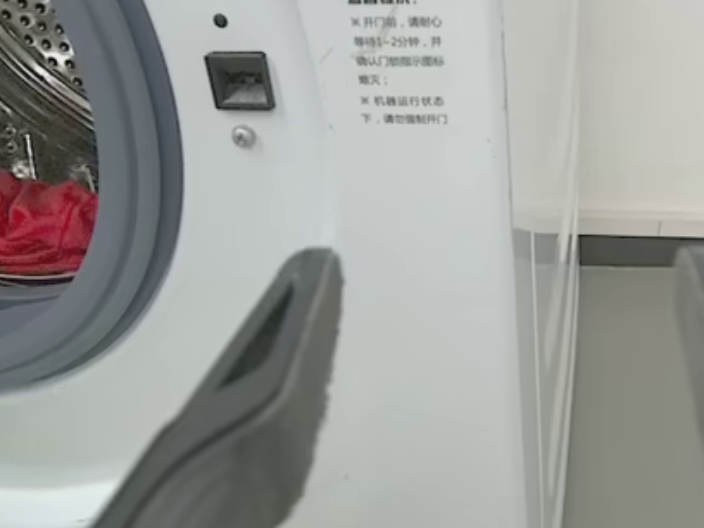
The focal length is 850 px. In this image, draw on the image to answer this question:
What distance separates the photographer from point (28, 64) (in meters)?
0.800

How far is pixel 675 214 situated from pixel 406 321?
0.685m

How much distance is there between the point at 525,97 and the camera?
313 mm

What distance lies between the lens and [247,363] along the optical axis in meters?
0.096

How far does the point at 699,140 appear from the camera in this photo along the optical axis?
2.847 ft

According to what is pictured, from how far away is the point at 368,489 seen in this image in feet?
1.322

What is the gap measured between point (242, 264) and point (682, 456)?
0.531 m

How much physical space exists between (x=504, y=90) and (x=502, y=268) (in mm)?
70

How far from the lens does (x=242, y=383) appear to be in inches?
3.63

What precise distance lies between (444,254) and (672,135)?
2.146 feet

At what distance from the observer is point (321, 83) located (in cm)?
28.7

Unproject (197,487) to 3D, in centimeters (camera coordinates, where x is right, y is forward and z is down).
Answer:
(-1.4, 8.1, 2.0)

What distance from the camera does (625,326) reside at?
0.899 m

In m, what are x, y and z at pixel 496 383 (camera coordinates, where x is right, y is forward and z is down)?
(0.058, 0.346, 0.048)

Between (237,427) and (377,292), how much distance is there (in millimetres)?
247

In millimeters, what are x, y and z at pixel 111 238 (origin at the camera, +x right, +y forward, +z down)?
(-99, 377, -12)

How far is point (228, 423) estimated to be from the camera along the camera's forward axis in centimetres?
8.7
